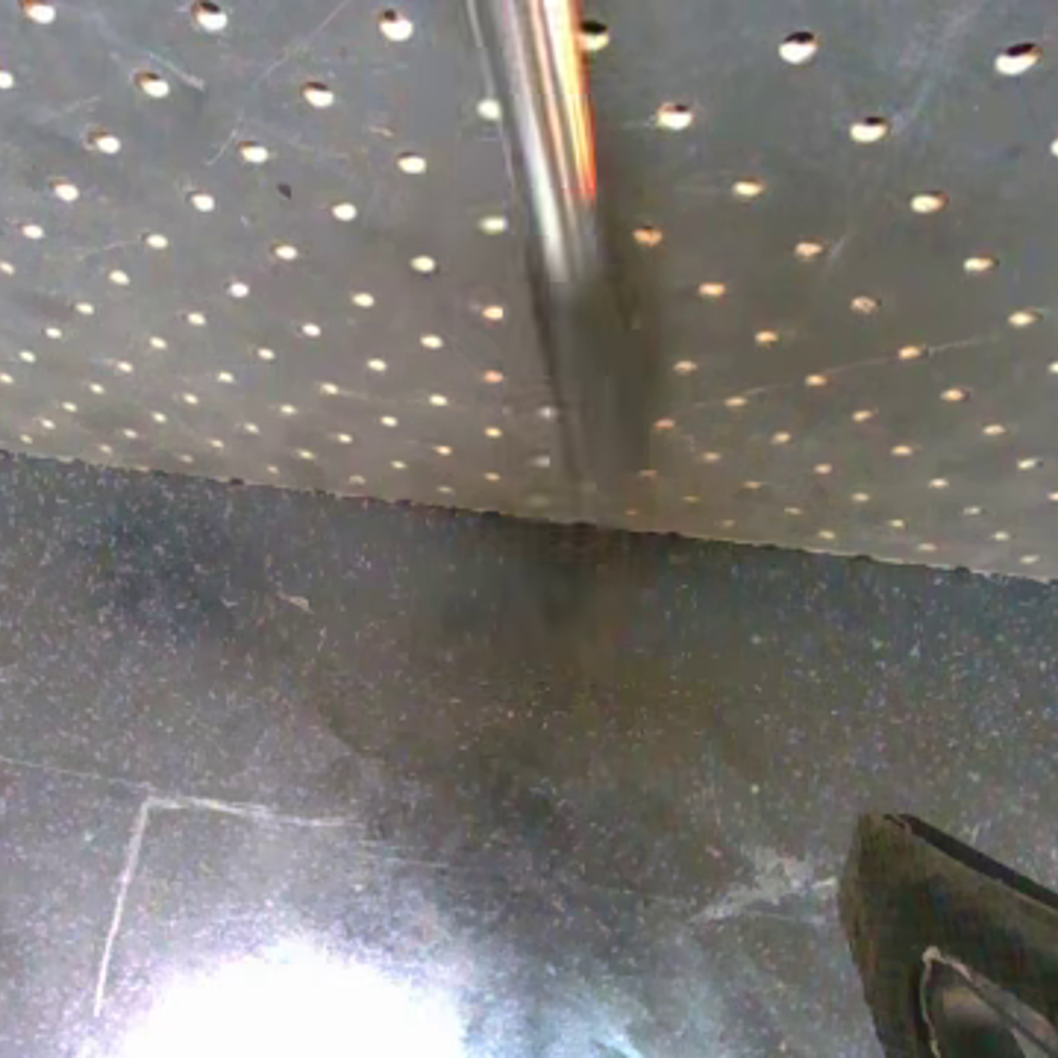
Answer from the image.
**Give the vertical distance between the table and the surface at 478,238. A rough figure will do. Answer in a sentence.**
Its height is 126 millimetres.

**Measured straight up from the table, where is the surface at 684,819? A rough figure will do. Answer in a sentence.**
It's 0 millimetres up.

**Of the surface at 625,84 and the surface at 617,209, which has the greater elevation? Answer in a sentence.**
It's the surface at 625,84.

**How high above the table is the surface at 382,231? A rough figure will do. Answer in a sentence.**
It's 126 millimetres up.

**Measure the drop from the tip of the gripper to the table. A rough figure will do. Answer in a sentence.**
I'd estimate 172 millimetres.

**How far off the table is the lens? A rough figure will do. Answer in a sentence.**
It's 275 millimetres up.

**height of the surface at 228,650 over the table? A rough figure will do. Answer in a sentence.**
Its height is 0 millimetres.

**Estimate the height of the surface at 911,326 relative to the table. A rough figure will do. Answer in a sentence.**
It's 112 millimetres up.

